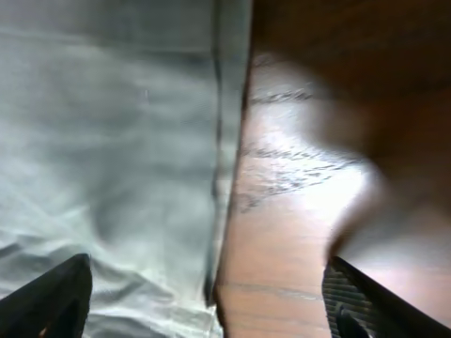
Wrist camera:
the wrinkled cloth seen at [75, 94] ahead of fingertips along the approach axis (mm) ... 21
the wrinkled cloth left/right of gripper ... left
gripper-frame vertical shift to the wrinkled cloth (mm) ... 53 up
